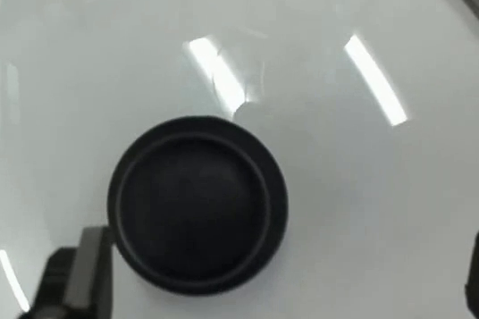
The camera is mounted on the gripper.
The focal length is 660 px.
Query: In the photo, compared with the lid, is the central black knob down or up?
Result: down
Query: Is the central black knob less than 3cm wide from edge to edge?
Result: no
